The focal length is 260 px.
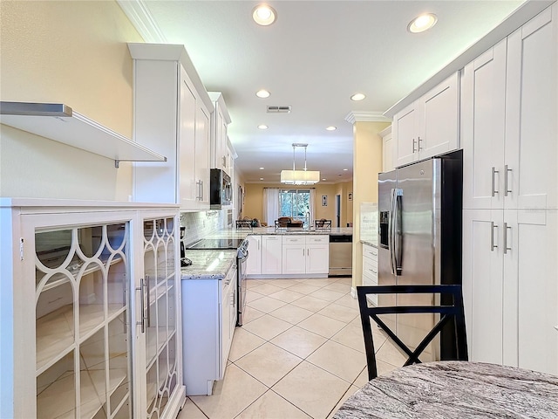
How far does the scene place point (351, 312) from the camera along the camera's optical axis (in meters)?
3.25

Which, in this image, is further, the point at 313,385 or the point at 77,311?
the point at 313,385

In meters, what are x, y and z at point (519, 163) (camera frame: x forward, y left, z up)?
(1.43, -1.34, 0.26)

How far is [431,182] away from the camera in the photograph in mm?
1933

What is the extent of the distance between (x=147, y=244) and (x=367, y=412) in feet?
3.51

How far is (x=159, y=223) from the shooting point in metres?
1.35

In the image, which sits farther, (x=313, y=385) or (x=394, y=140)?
(x=394, y=140)

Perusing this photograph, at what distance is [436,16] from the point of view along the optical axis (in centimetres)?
173

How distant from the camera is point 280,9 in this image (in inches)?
65.0

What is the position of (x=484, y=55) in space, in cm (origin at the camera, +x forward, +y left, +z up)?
(166, -133, 100)

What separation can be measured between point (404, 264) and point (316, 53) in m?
1.97

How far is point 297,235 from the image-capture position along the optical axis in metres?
4.75

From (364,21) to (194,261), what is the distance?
7.17 ft

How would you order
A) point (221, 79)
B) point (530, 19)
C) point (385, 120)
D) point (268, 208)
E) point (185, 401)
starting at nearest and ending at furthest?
point (530, 19) → point (185, 401) → point (221, 79) → point (385, 120) → point (268, 208)

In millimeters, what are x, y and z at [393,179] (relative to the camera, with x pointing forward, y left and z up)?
(2500, -1121, 294)

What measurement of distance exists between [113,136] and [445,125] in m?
2.25

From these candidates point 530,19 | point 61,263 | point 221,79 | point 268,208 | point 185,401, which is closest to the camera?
point 61,263

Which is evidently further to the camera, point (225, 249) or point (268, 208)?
point (268, 208)

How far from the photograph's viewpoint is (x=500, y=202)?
60.7 inches

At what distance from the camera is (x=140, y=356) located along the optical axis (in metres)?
1.12

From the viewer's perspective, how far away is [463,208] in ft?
6.14

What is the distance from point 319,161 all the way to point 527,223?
600 centimetres

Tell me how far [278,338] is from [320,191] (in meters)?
10.6
